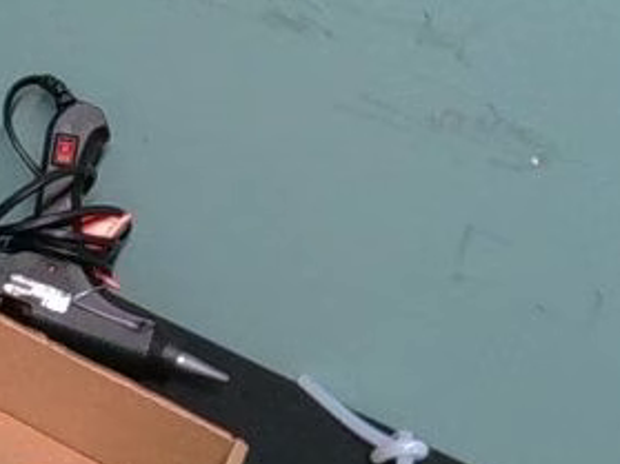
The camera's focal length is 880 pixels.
> Can you tell me whether the surface at (432, 94) or the surface at (278, 360) is closer to the camera?
surface at (432, 94)
> The surface at (216, 207) and the surface at (7, 416): which of them is farther from the lens?
surface at (216, 207)
> What's the camera's distance to the surface at (247, 152)? Measure in cm.
40.0
> Give me the direct distance from the surface at (216, 207) to the surface at (430, 318). Measure in cm.
11.1
